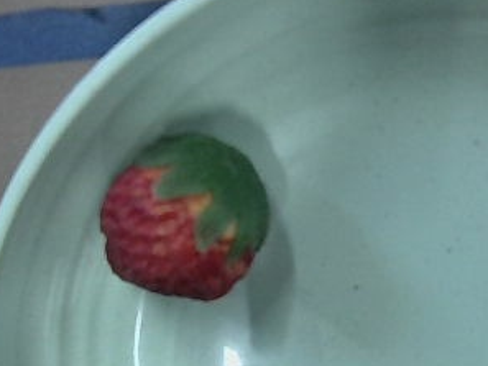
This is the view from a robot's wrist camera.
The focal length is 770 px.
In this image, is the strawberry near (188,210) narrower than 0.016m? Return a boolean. false
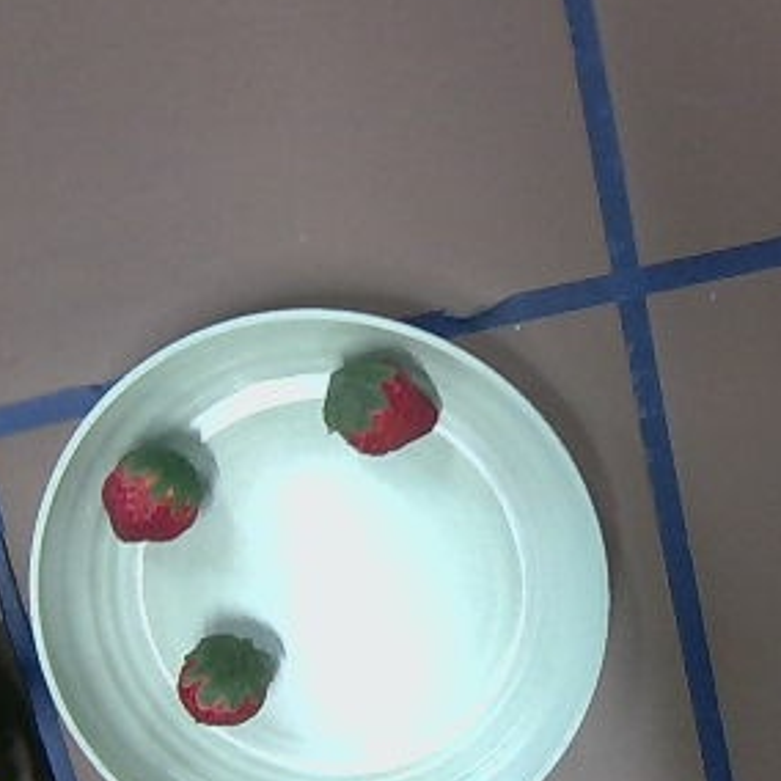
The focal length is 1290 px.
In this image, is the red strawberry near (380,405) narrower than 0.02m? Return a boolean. false
